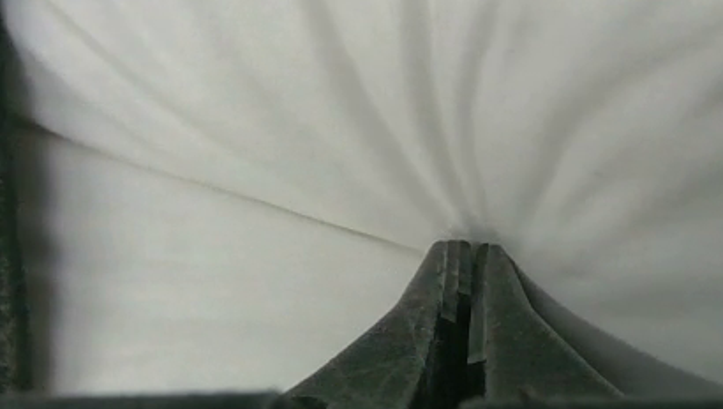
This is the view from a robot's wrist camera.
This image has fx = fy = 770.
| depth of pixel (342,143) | 155 millimeters |
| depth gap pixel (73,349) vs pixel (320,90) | 45 millimeters |
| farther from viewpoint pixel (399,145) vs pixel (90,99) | pixel (90,99) |
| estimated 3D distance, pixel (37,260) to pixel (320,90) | 92 millimeters |
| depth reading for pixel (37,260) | 204 millimeters |
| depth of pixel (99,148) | 194 millimeters |
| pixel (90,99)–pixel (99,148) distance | 12 millimeters |
